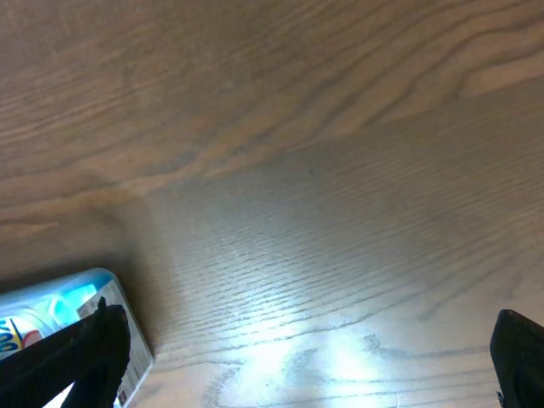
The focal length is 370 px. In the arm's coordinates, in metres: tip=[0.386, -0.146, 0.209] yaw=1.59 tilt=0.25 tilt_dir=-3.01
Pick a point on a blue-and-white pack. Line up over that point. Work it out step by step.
Blue-and-white pack: at (18, 330)
Spot straight below the gripper: (318, 198)
Offset right in the picture: about -0.257 m
Offset up in the picture: about -0.113 m
Picture right, in the arm's axes = (cos(yaw), sin(yaw)) = (cos(1.59), sin(1.59)) = (-0.019, 1.000)
Picture up, in the arm's axes = (-sin(yaw), cos(yaw)) = (-1.000, -0.019)
Move = offset right * picture right + offset up * picture up = -0.257 * (-0.019, 1.000) + (-0.113) * (-1.000, -0.019) = (0.118, -0.255) m
New position = tip + move = (0.386, -0.146) + (0.118, -0.255) = (0.504, -0.401) m
Distance to move = sqrt(0.118^2 + (-0.255)^2) = 0.281 m
Lined up to begin with (within 0.02 m)? 0.281 >= 0.02, so no
